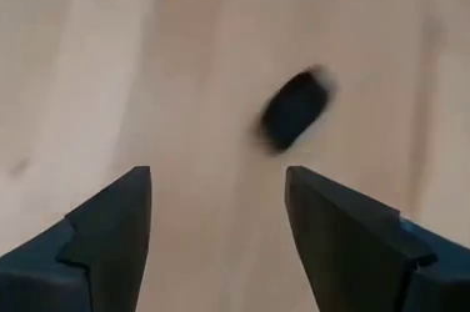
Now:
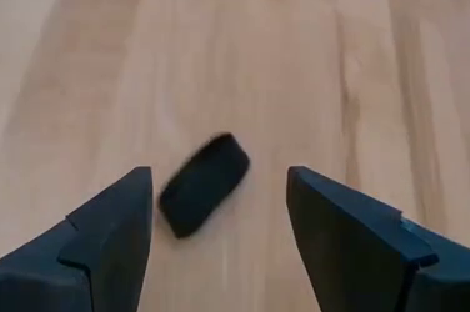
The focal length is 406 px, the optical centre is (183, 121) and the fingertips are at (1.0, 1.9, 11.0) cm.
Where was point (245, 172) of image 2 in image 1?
[326, 105]
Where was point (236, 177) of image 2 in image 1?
[322, 107]
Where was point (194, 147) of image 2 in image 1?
[288, 77]
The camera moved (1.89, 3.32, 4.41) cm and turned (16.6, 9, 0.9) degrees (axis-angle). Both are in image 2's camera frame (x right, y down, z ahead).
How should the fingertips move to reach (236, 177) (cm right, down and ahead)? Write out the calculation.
Same point in image 1: (322, 107)
Lens distortion: small
Corrected for the turn = (322, 107) rotated by (-16.6, -9, -0.9) degrees = (257, 224)
Parallax in y = 224 - 177 = 47 px
Pixels from centre = 224 - 121 = 103 px
Depth = (focal length * move down - pixels from centre * move ahead) / parallax = (406 * 3.32 - 103 * 4.41) / 47 = (1347.92 - 454.23) / 47 = 893.69 / 47 = 19.0 cm
Right of the camera = (x - centre x) * depth / focal length = (236 - 183) * 19.0 / 406 = 2.5 cm
Down from the camera = (y - centre y) * depth / focal length = (177 - 121) * 19.0 / 406 = 2.6 cm
Offset = (right, down, depth) - fingertips = (2.5, 2.6, 19.0) - (1.0, 1.9, 11.0) = (1.5, 0.7, 8.0) cm
Between the fingers? no
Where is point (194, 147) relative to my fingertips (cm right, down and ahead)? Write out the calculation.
Same point in image 1: (288, 77)
Lens distortion: small
Corrected for the turn = (288, 77) rotated by (-16.6, -9, -0.9) degrees = (223, 194)
Parallax in y = 194 - 147 = 47 px
Pixels from centre = 194 - 121 = 73 px
Depth = (focal length * move down - pixels from centre * move ahead) / parallax = (406 * 3.32 - 73 * 4.41) / 47 = (1347.92 - 321.93) / 47 = 1025.99 / 47 = 21.8 cm
Right of the camera = (x - centre x) * depth / focal length = (194 - 183) * 21.8 / 406 = 0.6 cm
Down from the camera = (y - centre y) * depth / focal length = (147 - 121) * 21.8 / 406 = 1.4 cm
Offset = (right, down, depth) - fingertips = (0.6, 1.4, 21.8) - (1.0, 1.9, 11.0) = (-0.4, -0.5, 10.8) cm
Between the fingers? no
